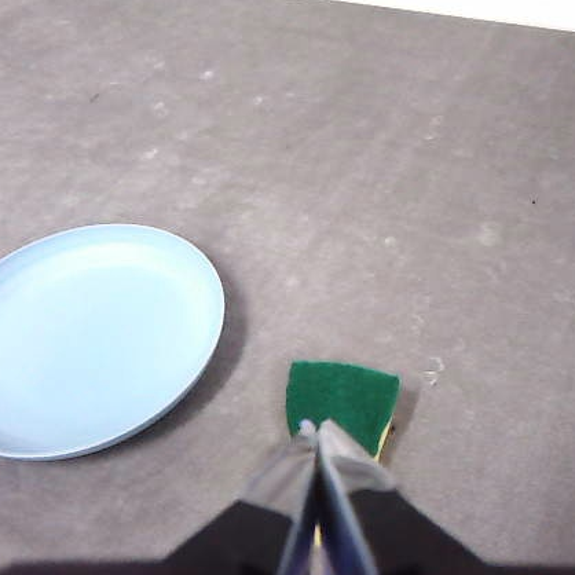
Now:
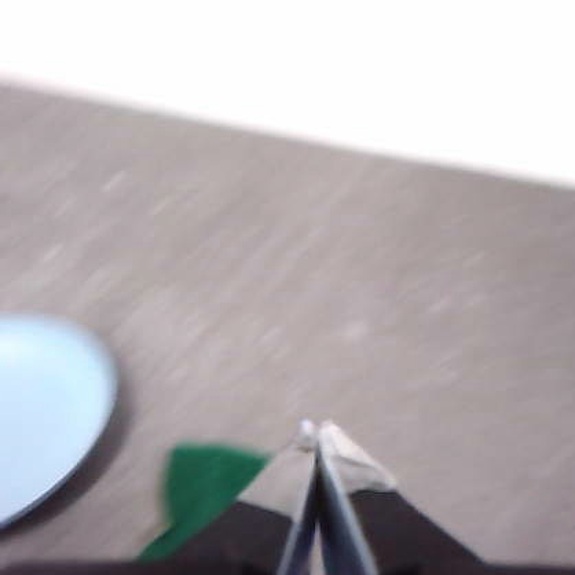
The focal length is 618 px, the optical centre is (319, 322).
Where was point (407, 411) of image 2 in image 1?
[552, 327]
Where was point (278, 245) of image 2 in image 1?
[393, 138]
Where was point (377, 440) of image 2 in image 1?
[518, 359]
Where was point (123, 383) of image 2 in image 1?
[234, 292]
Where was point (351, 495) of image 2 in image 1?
on the gripper
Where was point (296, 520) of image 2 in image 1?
on the gripper
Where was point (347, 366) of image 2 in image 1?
[478, 275]
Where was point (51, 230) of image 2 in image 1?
[149, 128]
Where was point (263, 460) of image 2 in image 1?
[394, 381]
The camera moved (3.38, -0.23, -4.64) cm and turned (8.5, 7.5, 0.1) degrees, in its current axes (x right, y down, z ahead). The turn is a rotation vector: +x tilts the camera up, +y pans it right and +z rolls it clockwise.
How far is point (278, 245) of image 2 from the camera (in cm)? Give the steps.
In image 1: (393, 138)
Lens distortion: small
Without the rotation = (393, 138) rotated by (-8.5, -7.5, -0.1) degrees = (310, 235)
Parallax in x = 310 - 278 = 32 px
Pixels from centre = 310 - 319 = -9 px
Depth = (focal length * move right - pixels from centre * move ahead) / parallax = (618 * 3.38 - (-9) * (-4.64)) / 32 = (2088.84 - 41.76) / 32 = 2047.08 / 32 = 64.0 cm
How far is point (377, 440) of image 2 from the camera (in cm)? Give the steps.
In image 1: (518, 359)
Lens distortion: small
Without the rotation = (518, 359) rotated by (-8.5, -7.5, -0.1) degrees = (435, 450)
Parallax in x = 435 - 377 = 58 px
Pixels from centre = 435 - 319 = 116 px
Depth = (focal length * move right - pixels from centre * move ahead) / parallax = (618 * 3.38 - 116 * (-4.64)) / 58 = (2088.84 - (-538.24)) / 58 = 2627.08 / 58 = 45.3 cm
